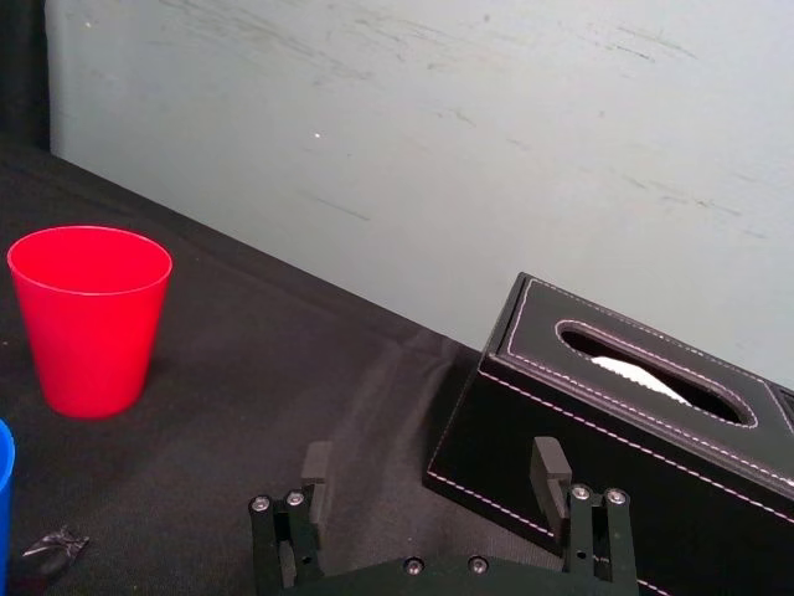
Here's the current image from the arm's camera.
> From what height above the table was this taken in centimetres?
21.4 cm
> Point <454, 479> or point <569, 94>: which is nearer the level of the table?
Point <454, 479>
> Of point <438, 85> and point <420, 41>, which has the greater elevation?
Point <420, 41>
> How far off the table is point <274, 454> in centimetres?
0.0 cm
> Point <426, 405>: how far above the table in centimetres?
0.0 cm
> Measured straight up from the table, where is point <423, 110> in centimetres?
12.3 cm
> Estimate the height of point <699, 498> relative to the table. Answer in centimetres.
7.5 cm
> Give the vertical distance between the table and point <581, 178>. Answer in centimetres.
11.7 cm
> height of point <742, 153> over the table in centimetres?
20.6 cm
